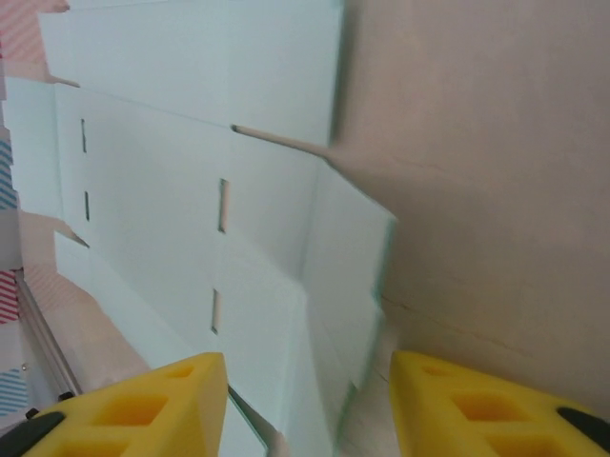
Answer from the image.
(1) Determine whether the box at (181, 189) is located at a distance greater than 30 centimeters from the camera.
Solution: no
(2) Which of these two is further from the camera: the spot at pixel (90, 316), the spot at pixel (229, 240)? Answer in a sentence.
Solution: The more distant is the spot at pixel (90, 316).
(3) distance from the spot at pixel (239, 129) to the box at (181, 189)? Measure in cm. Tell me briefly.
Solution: roughly 4.5 centimeters
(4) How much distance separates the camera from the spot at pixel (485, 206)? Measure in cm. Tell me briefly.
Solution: About 7.6 centimeters.
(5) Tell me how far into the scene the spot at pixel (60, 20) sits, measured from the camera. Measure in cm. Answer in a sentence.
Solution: I'd estimate 22.0 centimeters.
